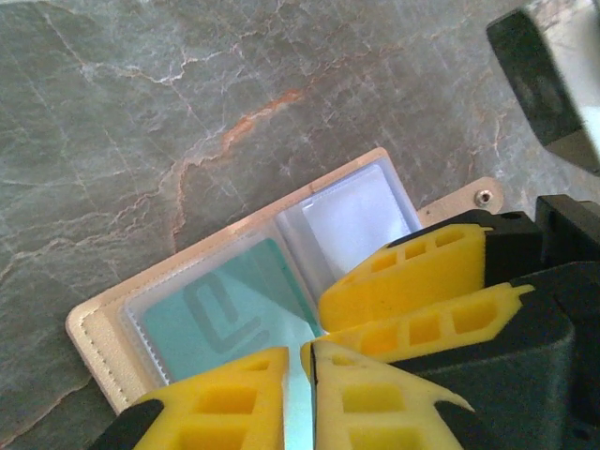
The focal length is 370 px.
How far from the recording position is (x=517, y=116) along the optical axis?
33.9 centimetres

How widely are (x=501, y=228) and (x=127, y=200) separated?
119 millimetres

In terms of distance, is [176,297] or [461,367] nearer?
[461,367]

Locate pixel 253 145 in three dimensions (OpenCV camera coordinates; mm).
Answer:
(-17, -32, 150)

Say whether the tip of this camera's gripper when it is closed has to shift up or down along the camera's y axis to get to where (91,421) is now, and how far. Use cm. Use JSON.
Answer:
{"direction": "down", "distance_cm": 1.7}

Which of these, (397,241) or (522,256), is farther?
(397,241)

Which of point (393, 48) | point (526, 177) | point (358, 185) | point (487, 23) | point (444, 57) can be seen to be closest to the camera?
point (358, 185)

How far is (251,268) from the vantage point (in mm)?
136

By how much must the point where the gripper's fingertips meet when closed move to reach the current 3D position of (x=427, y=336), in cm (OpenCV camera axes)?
(3.2, -0.7, -0.3)

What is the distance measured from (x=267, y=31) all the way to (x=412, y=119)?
107mm

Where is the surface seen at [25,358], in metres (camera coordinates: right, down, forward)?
(-0.068, 0.033, 0.092)

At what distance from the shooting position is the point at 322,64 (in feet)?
0.615

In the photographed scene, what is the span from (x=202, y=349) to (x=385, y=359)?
0.060 m

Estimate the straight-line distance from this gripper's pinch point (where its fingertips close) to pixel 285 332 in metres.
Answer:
0.044

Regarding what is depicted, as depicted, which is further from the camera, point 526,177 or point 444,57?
point 526,177

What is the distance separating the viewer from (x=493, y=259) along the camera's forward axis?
117 mm

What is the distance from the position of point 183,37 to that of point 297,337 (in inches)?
4.85

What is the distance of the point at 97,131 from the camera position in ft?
0.375

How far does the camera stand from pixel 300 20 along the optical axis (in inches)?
7.28

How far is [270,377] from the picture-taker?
0.073m

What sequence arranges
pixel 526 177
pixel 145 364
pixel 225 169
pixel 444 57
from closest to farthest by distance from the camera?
pixel 145 364
pixel 225 169
pixel 444 57
pixel 526 177

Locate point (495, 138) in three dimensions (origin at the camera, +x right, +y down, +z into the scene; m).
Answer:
(0.163, -0.071, 0.298)

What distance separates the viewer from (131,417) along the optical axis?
6.0 cm

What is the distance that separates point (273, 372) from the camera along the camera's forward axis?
75mm

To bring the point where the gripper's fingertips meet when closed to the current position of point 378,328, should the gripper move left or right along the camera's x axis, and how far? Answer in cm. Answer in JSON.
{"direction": "right", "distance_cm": 2.1}

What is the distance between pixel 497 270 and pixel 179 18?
147mm

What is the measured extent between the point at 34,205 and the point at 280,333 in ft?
0.287
